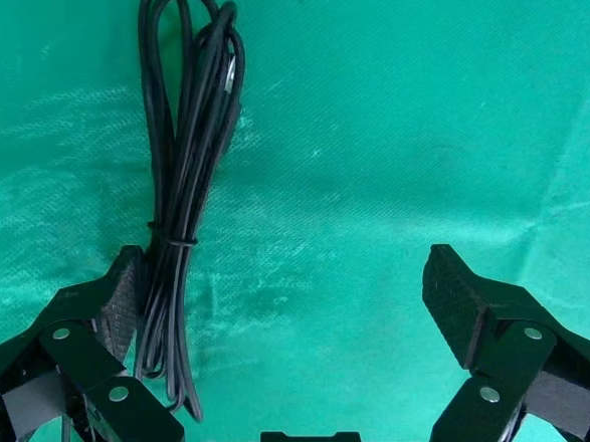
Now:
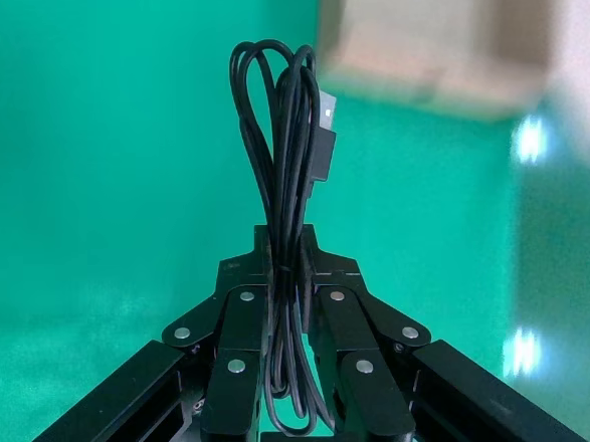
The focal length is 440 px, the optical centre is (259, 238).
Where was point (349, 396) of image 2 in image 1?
on the gripper
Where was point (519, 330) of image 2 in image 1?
out of view
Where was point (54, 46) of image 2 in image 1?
out of view
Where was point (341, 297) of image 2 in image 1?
on the gripper
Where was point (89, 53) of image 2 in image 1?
out of view
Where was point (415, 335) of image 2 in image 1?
on the gripper
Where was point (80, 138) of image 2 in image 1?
out of view
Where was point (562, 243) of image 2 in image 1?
out of view
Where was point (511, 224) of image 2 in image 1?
out of view
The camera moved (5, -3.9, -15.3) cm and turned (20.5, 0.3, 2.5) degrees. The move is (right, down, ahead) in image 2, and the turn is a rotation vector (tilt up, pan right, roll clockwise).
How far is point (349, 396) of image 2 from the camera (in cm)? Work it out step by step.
In image 1: it moves with the camera, so can't triangulate
Depth ≈ 8.3 cm
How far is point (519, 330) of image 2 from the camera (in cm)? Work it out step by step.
In image 1: out of view, so can't triangulate
Depth ≈ 37.0 cm
